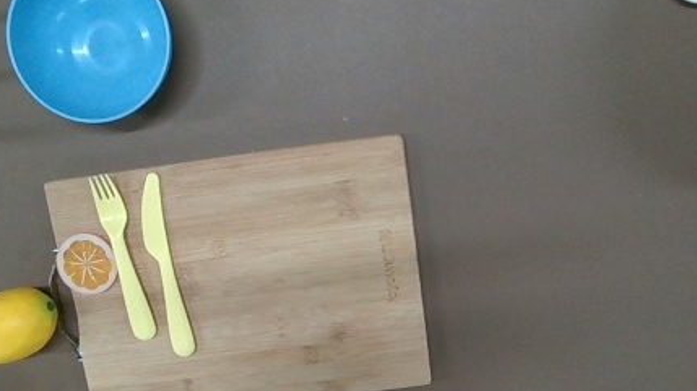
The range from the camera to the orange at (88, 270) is 58.0 cm.
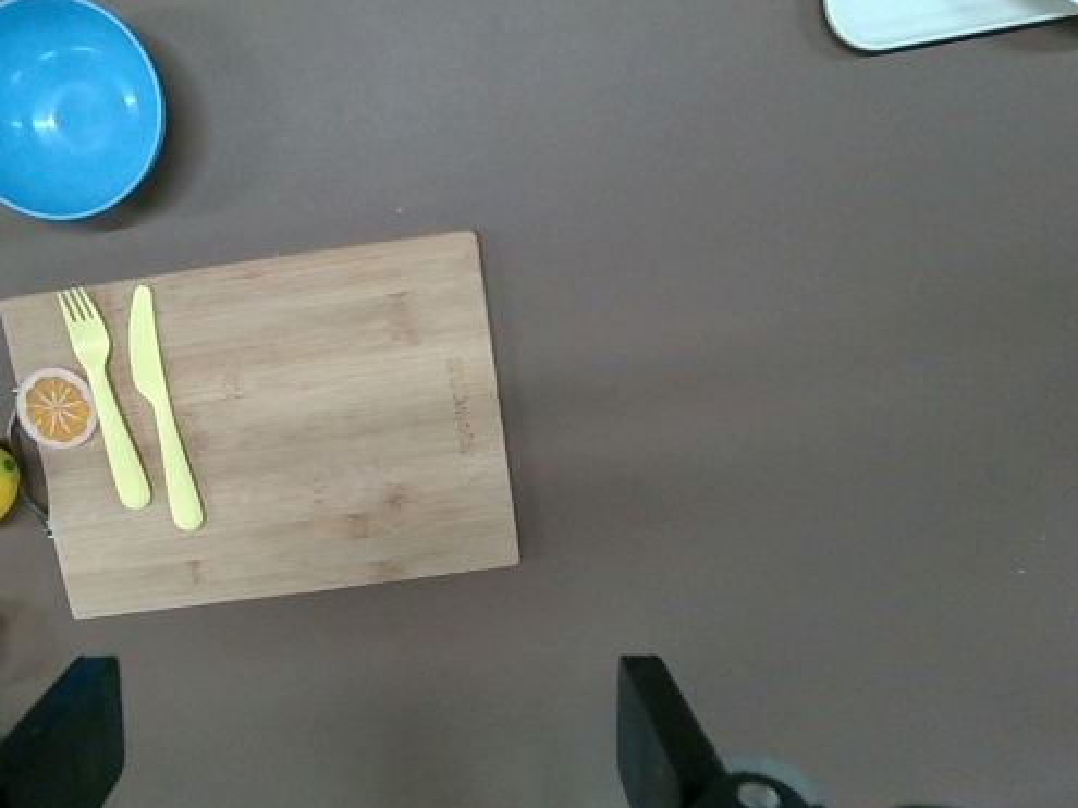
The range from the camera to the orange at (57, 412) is 58.2 cm.
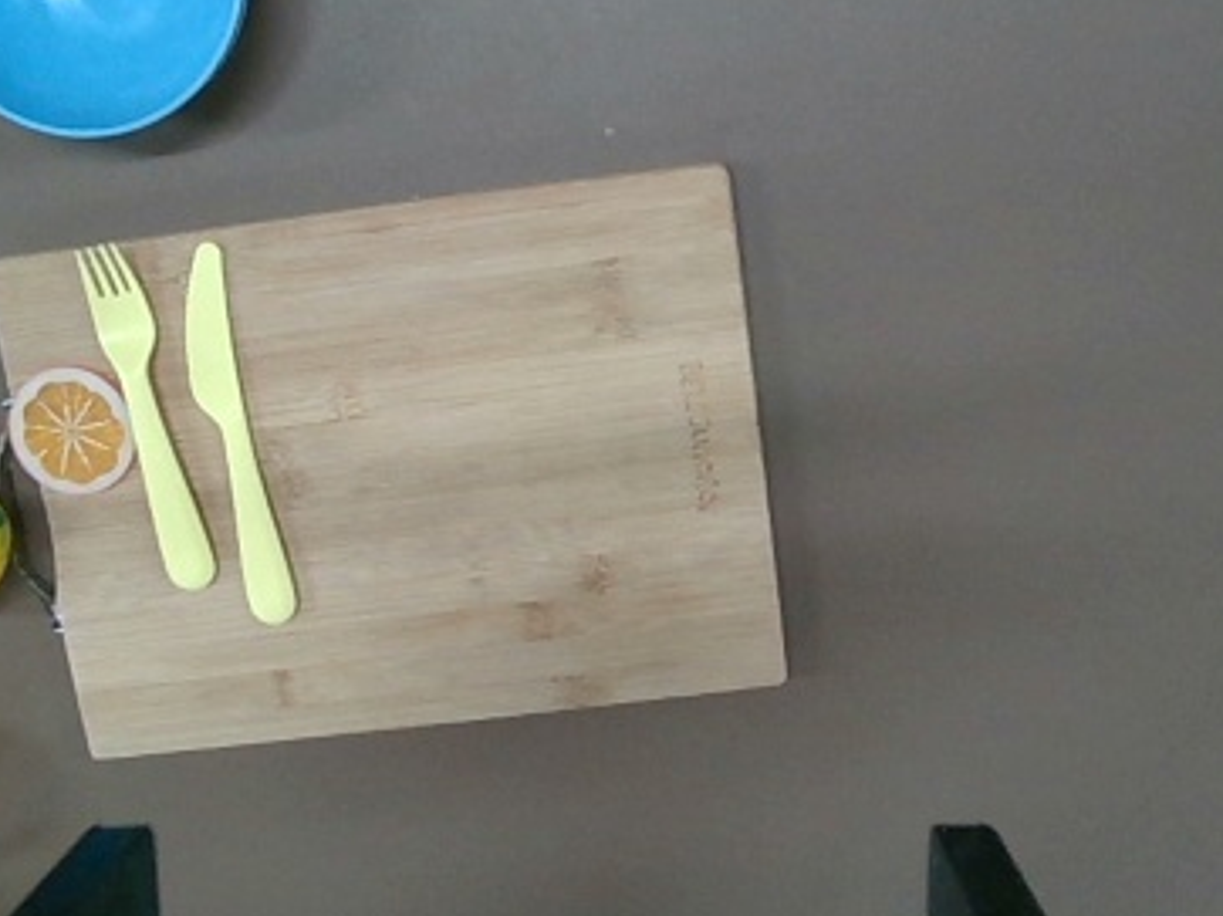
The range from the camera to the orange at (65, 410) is 57.8 cm.
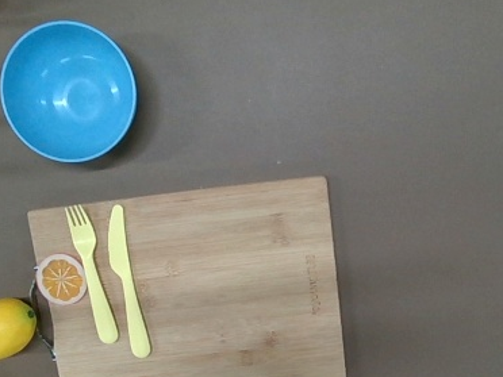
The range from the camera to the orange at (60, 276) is 57.8 cm.
